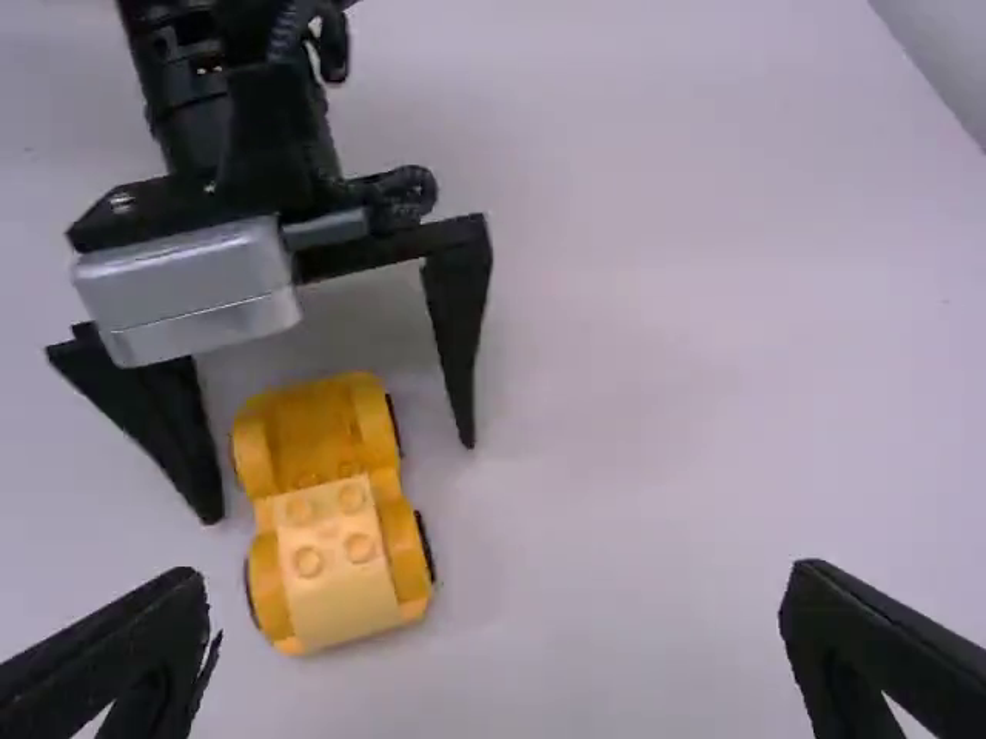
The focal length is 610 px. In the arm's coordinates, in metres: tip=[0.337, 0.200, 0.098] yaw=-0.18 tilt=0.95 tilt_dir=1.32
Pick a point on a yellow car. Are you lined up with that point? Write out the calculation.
Yellow car: at (341, 561)
Going straight down, the gripper lands at: (460, 654)
Offset right in the image ≈ -0.040 m
Offset up in the image ≈ 0.024 m
Image right, in the arm's axes = (cos(yaw), sin(yaw)) = (cos(-0.18), sin(-0.18)) = (0.984, -0.179)
Image up, in the arm's axes = (-sin(yaw), cos(yaw)) = (0.179, 0.984)
Move = offset right · image right + offset up · image up = -0.040 · (0.984, -0.179) + 0.024 · (0.179, 0.984) = (-0.035, 0.031) m
Target = tip + move = (0.337, 0.200) + (-0.035, 0.031) = (0.302, 0.231) m
Length of the move = √((-0.035)² + 0.031²) = 0.047 m
Lined up (within 0.02 m)? 0.047 ≥ 0.02, so no
